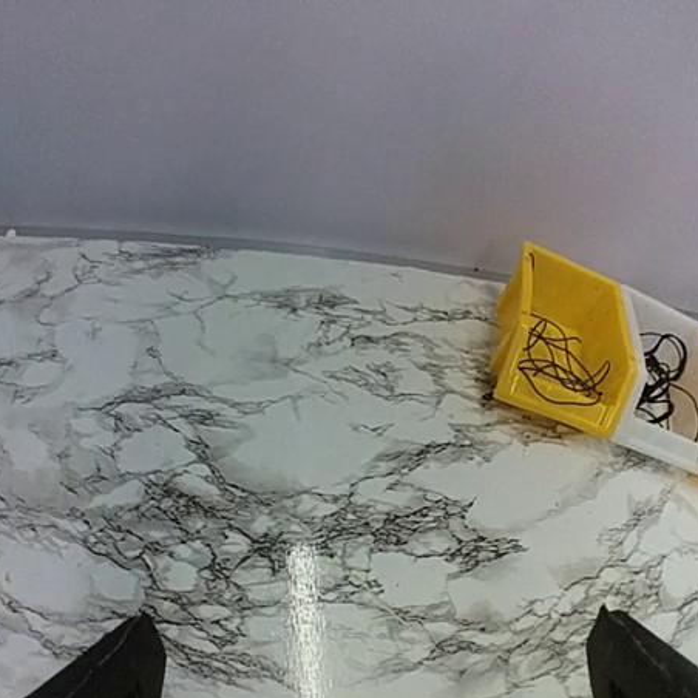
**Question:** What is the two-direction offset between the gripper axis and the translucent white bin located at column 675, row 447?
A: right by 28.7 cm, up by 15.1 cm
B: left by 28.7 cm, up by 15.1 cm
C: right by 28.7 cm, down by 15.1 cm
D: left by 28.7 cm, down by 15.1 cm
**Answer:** C: right by 28.7 cm, down by 15.1 cm

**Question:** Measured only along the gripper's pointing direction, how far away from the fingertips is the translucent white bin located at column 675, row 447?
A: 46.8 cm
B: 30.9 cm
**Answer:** B: 30.9 cm

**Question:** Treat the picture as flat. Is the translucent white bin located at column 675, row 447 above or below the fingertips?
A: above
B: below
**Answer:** A: above

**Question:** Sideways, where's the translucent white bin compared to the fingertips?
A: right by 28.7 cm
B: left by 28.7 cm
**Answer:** A: right by 28.7 cm

